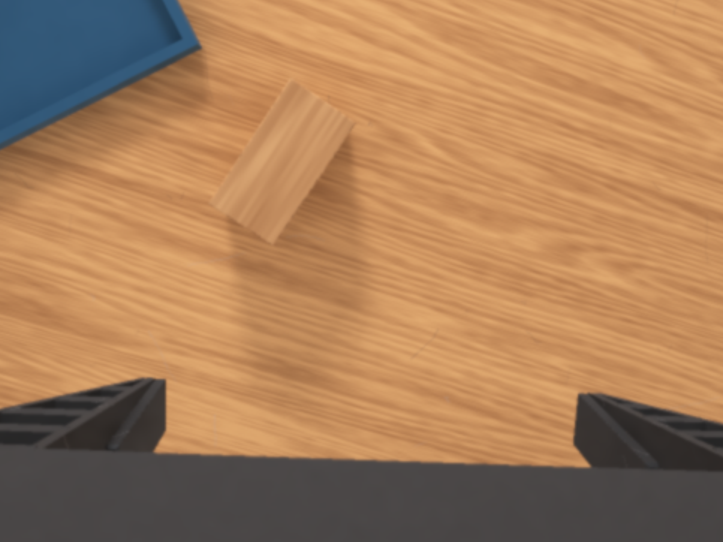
Needed: the hand-frame displacement taking the fingertips to the tray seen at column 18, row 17.
A) 179 mm left; 125 mm down; 193 mm forward
B) 179 mm right; 125 mm down; 193 mm forward
C) 179 mm right; 125 mm up; 193 mm forward
D) 179 mm left; 125 mm up; 193 mm forward
Answer: D) 179 mm left; 125 mm up; 193 mm forward
Compared with the jaws, is the block seen at column 282, row 162 on the left or the right?
A) right
B) left
Answer: B) left
Do the fingers need to come up or go down in the wrist cam's view to aim at the block seen at column 282, row 162?
A) down
B) up
Answer: B) up
